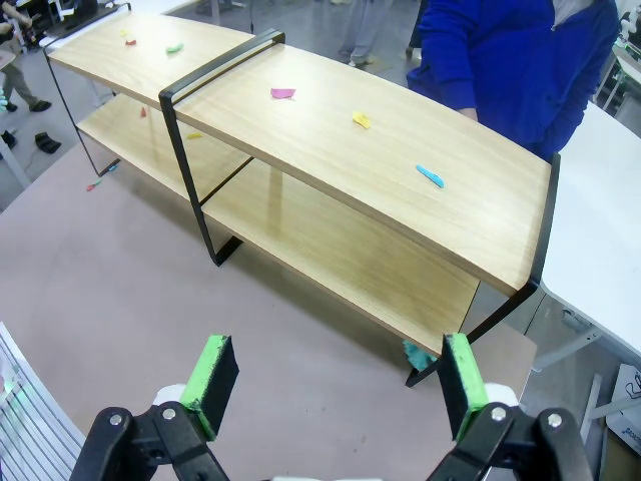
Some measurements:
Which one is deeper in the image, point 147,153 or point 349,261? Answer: point 147,153
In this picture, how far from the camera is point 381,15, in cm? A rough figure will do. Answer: 238 cm
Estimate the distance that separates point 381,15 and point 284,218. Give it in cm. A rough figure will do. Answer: 262 cm
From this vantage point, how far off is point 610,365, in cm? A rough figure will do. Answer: 145 cm
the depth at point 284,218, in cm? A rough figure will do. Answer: 51 cm
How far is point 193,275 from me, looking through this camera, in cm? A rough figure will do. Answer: 63 cm
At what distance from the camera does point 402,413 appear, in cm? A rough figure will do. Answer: 53 cm
